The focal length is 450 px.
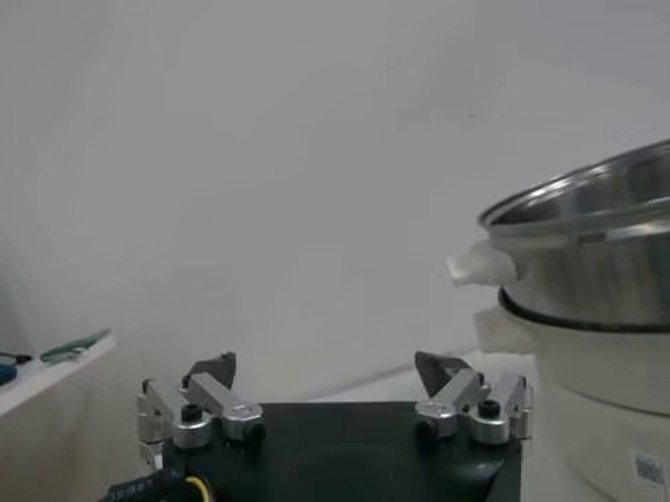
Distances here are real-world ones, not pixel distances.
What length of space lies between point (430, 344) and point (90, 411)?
60.6cm

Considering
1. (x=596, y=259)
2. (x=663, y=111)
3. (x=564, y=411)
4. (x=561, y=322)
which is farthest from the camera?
(x=663, y=111)

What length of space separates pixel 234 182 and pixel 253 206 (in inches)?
1.90

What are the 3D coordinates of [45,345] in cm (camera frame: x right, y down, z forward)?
(-51.7, 16.9, 75.9)

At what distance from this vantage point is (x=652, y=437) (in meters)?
0.284

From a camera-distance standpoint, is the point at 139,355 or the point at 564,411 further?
the point at 139,355

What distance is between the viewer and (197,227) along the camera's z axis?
0.707m

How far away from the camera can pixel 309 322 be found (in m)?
0.713

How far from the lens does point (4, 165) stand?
721 mm

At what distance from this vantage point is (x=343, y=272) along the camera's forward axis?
697mm

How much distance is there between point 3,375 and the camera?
19.40 inches

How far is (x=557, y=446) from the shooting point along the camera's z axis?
377 mm

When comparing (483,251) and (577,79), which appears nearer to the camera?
(483,251)

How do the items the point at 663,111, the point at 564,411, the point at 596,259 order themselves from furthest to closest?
the point at 663,111 → the point at 564,411 → the point at 596,259

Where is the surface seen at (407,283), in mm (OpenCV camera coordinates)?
(108, 49, 691)

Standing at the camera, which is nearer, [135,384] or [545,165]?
[545,165]

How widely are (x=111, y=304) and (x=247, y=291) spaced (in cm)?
24.4

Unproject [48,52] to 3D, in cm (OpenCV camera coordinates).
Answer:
(-46.2, -32.0, 69.0)

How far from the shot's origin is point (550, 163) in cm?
64.9

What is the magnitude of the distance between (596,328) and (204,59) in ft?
2.050

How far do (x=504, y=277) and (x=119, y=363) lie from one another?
26.34 inches

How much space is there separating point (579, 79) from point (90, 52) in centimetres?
72.0

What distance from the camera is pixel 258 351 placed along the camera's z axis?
28.63 inches
